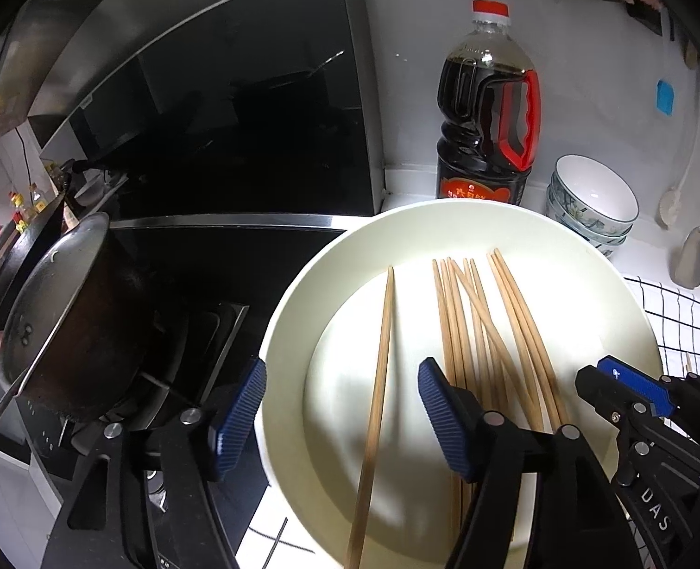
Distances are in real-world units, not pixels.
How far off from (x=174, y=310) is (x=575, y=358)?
0.364 meters

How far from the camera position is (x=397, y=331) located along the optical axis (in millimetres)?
220

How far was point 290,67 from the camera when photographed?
8.10 inches

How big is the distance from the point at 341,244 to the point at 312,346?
0.081 meters

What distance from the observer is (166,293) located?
0.249 meters

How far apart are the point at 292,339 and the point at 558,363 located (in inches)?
8.34

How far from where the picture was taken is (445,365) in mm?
192

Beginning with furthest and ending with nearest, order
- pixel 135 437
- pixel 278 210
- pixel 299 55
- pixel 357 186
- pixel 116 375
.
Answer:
pixel 278 210, pixel 357 186, pixel 299 55, pixel 116 375, pixel 135 437

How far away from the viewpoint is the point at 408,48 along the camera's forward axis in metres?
0.228

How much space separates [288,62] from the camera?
202 mm

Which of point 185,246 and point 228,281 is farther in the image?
point 185,246

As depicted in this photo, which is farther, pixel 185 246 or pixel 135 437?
pixel 185 246

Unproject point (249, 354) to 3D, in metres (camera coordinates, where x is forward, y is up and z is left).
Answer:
(0.250, -0.066, 0.095)

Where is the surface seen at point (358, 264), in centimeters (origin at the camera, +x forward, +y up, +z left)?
(23.3, 1.7, -0.7)

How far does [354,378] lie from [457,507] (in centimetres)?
12.1

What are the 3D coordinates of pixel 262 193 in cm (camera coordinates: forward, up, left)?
(34.3, 11.7, 11.2)

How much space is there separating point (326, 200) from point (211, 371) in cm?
22.9

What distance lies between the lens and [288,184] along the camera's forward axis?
0.322 meters

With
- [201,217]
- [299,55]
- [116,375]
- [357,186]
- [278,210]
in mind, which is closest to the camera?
[116,375]

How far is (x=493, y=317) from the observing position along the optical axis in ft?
0.705

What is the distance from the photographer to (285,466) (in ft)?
0.424

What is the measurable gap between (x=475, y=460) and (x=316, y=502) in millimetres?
116

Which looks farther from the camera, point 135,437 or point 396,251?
point 396,251
